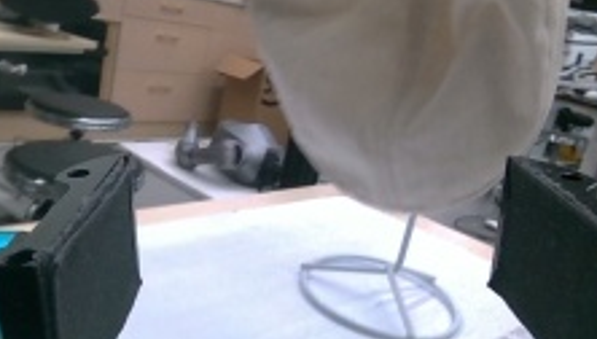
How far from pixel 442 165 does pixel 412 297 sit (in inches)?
8.51

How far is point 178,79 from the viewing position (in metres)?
3.260

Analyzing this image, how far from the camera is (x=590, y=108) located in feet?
7.137

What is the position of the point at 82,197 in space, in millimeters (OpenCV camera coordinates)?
(-32, 4, 83)

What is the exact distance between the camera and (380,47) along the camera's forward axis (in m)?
0.345

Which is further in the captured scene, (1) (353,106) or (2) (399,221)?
(2) (399,221)

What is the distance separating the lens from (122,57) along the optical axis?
2.975 meters

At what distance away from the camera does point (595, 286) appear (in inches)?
3.22

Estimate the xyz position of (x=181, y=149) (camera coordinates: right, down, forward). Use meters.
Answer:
(-0.561, -0.097, 2.755)

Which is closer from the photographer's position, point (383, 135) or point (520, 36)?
point (520, 36)

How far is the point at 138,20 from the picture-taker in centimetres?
297.4

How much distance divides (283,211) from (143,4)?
2602mm

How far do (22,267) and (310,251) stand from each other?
50.7 cm

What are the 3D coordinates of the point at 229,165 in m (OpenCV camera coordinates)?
(-0.323, -0.019, 2.706)

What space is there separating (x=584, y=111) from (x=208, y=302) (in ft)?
6.979

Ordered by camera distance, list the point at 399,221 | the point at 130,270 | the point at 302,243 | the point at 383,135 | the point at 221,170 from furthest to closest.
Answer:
the point at 221,170 > the point at 399,221 > the point at 302,243 > the point at 383,135 > the point at 130,270

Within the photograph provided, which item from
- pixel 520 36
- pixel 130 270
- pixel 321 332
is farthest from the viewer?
pixel 321 332

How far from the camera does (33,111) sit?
1739 mm

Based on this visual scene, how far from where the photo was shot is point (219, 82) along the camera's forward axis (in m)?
3.477

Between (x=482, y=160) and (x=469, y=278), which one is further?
(x=469, y=278)

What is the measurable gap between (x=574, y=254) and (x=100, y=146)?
155.8 centimetres

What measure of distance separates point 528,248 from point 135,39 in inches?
122.38

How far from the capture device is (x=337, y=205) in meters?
0.722
